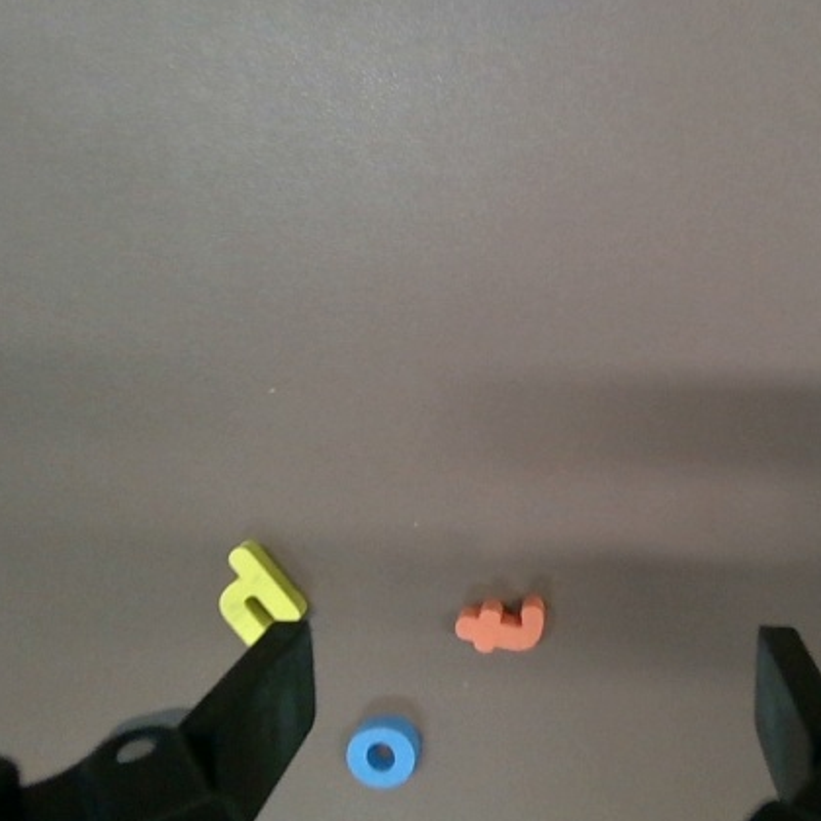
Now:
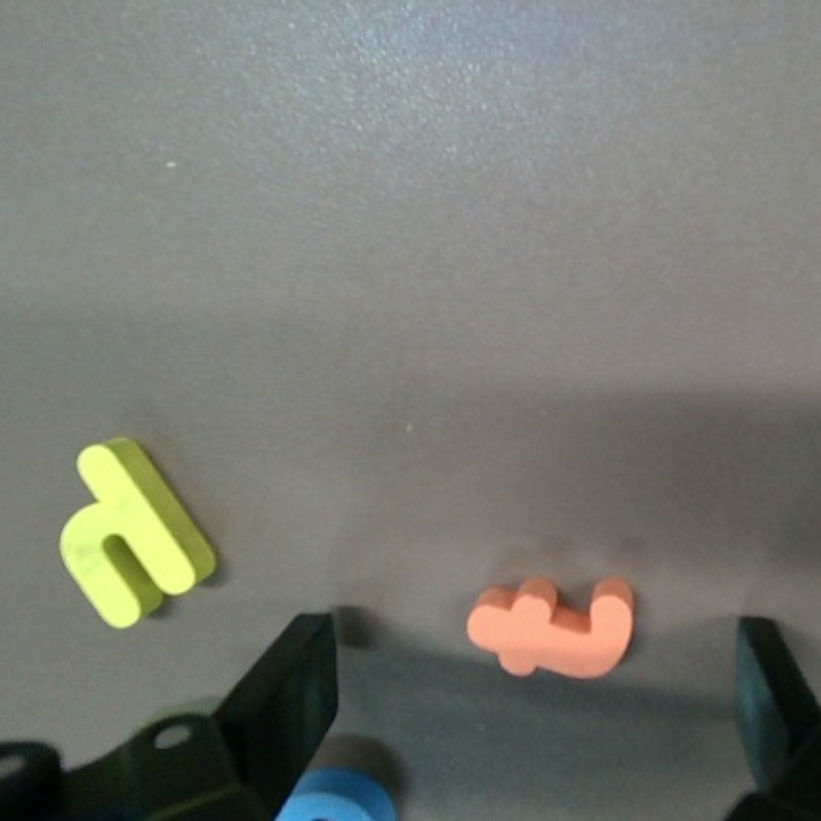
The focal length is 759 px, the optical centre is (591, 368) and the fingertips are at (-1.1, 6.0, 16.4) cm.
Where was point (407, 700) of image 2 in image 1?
[421, 671]
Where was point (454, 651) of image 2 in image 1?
[448, 642]
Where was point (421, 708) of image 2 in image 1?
[430, 675]
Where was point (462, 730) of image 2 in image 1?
[454, 685]
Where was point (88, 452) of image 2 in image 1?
[234, 552]
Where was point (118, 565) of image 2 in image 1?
[254, 613]
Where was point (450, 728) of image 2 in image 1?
[448, 684]
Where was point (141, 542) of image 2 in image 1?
[268, 599]
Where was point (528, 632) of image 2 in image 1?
[488, 629]
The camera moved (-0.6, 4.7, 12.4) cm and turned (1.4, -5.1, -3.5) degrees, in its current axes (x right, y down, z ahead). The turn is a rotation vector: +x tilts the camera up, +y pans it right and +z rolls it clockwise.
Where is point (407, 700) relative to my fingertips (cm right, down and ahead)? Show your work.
Match in image 1: (421, 671)
Lens distortion: small
Without the rotation = (421, 671) rotated by (-1.4, 5.1, 3.5) degrees = (471, 679)
Parallax in x = 471 - 407 = 64 px
Pixels from centre = 471 - 591 = -120 px
Depth = (focal length × move right - pixels from centre × move ahead) / parallax = (759 × (-0.6) - (-120) × 12.4) / 64 = (-455.4 - (-1488)) / 64 = 1032.6 / 64 = 16.1 cm
Right of the camera = (x - centre x) × depth / focal length = (407 - 591) × 16.1 / 759 = -3.9 cm
Down from the camera = (y - centre y) × depth / focal length = (700 - 368) × 16.1 / 759 = 7.0 cm
Offset = (right, down, depth) - fingertips = (-3.9, 7.0, 16.1) - (-1.1, 6.0, 16.4) = (-2.8, 1.0, -0.3) cm
Between the fingers? maybe
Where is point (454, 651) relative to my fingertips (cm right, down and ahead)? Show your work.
Match in image 1: (448, 642)
Lens distortion: small
Without the rotation = (448, 642) rotated by (-1.4, 5.1, 3.5) degrees = (499, 652)
Parallax in x = 499 - 454 = 45 px
Pixels from centre = 499 - 591 = -92 px
Depth = (focal length × move right - pixels from centre × move ahead) / parallax = (759 × (-0.6) - (-92) × 12.4) / 45 = (-455.4 - (-1140.8)) / 45 = 685.4 / 45 = 15.2 cm
Right of the camera = (x - centre x) × depth / focal length = (454 - 591) × 15.2 / 759 = -2.7 cm
Down from the camera = (y - centre y) × depth / focal length = (651 - 368) × 15.2 / 759 = 5.7 cm
Offset = (right, down, depth) - fingertips = (-2.7, 5.7, 15.2) - (-1.1, 6.0, 16.4) = (-1.6, -0.3, -1.2) cm
Between the fingers? yes
